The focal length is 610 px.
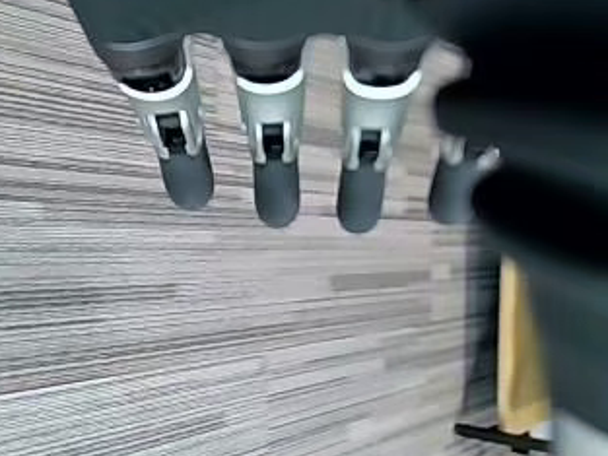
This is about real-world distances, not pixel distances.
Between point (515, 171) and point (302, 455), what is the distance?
95.4cm

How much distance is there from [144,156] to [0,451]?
1.213 ft

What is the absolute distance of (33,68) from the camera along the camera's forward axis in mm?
685

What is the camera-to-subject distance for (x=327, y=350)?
988 mm

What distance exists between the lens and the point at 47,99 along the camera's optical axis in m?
0.693

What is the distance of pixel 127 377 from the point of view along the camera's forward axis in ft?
2.439

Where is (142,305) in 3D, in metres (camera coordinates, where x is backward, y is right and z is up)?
(-0.763, -0.199, -0.099)

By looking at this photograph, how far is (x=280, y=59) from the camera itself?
0.128 m

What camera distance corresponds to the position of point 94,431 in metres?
0.712

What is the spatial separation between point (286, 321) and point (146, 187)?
11.62 inches

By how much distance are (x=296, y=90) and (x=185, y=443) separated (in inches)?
29.25

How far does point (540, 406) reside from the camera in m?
1.287

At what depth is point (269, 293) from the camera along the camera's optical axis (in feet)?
2.967

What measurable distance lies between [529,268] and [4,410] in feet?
2.301

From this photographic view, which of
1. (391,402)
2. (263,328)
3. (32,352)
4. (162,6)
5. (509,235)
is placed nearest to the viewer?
(509,235)

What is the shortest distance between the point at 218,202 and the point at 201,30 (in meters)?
0.762

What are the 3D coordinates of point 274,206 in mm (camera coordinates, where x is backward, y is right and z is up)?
(-180, -8, 6)

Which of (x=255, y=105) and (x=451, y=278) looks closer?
(x=255, y=105)

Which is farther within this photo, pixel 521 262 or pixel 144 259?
pixel 144 259

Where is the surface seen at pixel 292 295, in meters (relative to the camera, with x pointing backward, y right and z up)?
(-0.935, -0.017, -0.107)

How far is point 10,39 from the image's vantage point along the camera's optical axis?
0.669 metres

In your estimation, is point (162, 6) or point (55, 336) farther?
point (55, 336)

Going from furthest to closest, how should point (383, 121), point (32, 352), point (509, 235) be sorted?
point (32, 352), point (383, 121), point (509, 235)
